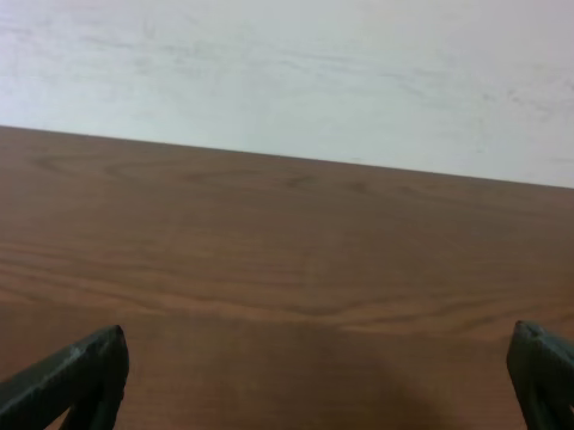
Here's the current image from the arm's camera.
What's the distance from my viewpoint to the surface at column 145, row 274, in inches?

Approx. 14.0in.

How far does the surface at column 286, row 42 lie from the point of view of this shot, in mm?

Approx. 528mm.

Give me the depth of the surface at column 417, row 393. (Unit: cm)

Approx. 27.0cm.

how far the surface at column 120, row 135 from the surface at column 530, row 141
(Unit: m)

Approx. 0.635m.

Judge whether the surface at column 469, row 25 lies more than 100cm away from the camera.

No.

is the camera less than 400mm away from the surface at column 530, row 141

No.

